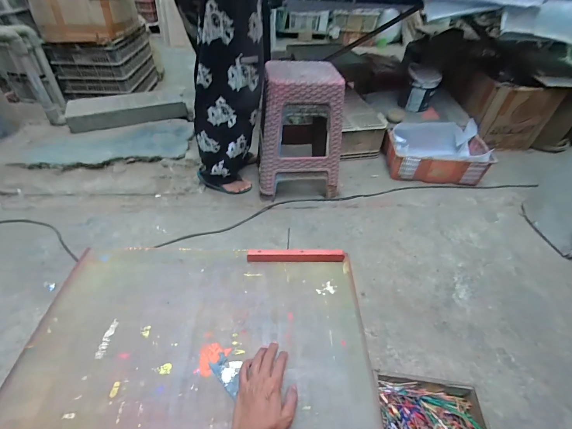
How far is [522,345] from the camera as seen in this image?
2.979ft

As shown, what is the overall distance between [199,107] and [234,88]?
0.491 feet

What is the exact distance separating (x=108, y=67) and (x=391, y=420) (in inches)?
83.31

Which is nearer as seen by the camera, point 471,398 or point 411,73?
point 471,398

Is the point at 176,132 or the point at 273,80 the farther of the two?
the point at 176,132

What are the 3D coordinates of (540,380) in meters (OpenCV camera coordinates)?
(0.724, 0.473, 0.833)

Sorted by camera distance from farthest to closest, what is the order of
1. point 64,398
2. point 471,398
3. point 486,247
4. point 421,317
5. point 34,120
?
point 34,120, point 486,247, point 421,317, point 471,398, point 64,398

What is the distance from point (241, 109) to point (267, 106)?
3.98 inches

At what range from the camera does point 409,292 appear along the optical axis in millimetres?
1021

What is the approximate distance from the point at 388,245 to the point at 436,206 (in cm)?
36.3

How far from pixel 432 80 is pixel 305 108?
86.7cm

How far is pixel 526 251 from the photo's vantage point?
3.810 ft

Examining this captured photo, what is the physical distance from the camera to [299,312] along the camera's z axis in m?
0.599

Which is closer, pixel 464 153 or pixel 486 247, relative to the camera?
pixel 486 247

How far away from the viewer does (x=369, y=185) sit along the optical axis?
56.34 inches

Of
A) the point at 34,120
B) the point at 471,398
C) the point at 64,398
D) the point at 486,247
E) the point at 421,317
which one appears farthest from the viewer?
the point at 34,120

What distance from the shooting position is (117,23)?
1655mm

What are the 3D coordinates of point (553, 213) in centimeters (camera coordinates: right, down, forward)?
(108.9, -0.2, 119.2)

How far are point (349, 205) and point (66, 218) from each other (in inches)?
45.82

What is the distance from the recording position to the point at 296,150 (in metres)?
1.714

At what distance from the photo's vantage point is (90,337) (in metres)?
0.540

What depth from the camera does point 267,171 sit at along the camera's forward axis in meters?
1.210

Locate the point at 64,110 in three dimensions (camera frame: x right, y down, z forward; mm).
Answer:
(-1133, -533, 1500)
